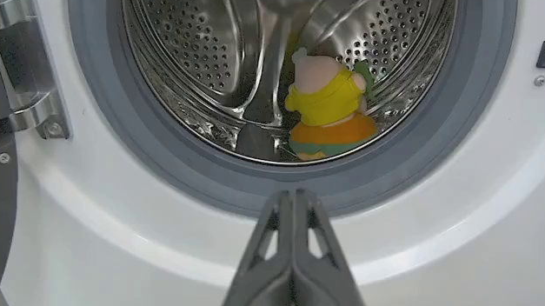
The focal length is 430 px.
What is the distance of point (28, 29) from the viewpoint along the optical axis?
33.2 centimetres

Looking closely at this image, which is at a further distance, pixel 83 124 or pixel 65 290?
pixel 65 290

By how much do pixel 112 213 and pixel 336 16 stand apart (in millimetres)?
467

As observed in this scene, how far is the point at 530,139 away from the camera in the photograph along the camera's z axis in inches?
14.27

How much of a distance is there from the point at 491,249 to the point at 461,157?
0.104 metres

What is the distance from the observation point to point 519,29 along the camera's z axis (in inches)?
12.69

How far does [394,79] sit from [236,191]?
394mm

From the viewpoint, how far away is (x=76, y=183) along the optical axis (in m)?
0.403

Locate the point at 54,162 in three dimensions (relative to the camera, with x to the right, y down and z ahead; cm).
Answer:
(-19.4, 1.0, 39.2)

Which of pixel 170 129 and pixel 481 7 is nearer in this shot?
pixel 481 7

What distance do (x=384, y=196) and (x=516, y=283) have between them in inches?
7.21

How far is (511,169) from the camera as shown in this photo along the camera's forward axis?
0.377 m

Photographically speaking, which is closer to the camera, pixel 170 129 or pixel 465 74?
pixel 465 74

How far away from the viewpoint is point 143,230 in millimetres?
429

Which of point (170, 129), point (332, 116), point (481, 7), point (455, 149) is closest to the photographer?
point (481, 7)

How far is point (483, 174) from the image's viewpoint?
0.383 m

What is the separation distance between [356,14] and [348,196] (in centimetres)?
39.6

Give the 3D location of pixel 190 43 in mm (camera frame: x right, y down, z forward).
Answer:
(-132, -174, 710)

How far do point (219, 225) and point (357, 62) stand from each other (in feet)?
1.317

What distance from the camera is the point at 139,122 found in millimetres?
372

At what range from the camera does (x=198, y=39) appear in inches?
28.04

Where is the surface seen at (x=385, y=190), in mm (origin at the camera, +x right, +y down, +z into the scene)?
(106, 36, 394)

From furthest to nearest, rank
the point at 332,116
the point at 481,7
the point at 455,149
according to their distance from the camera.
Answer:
the point at 332,116
the point at 455,149
the point at 481,7
